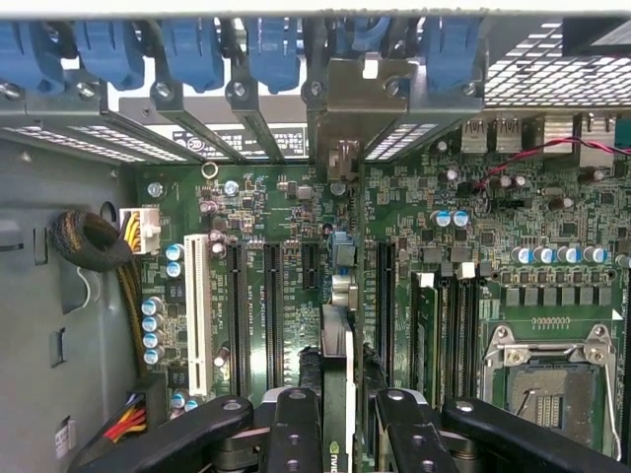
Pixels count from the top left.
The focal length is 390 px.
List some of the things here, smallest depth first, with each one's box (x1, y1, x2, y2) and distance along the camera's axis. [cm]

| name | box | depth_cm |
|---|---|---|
| blue plastic clip | [422, 17, 481, 92] | 8.9 |
| blue plastic clip | [161, 18, 224, 93] | 8.9 |
| blue plastic clip | [74, 21, 145, 91] | 8.9 |
| blue plastic clip | [0, 22, 65, 95] | 8.9 |
| blue plastic clip | [246, 17, 300, 94] | 9.2 |
| blue plastic clip | [352, 17, 390, 52] | 9.4 |
| black cable bundle | [52, 210, 132, 272] | 15.4 |
| white power connector | [119, 207, 161, 254] | 19.5 |
| white PCI slot | [184, 235, 213, 396] | 20.3 |
| black RAM slot | [377, 242, 395, 385] | 20.8 |
| black RAM slot | [301, 243, 320, 290] | 21.0 |
| green motherboard | [137, 153, 631, 455] | 21.2 |
| black RAM slot | [264, 243, 284, 389] | 21.5 |
| black expansion slot | [227, 243, 250, 397] | 21.6 |
| black RAM slot | [461, 278, 480, 397] | 21.6 |

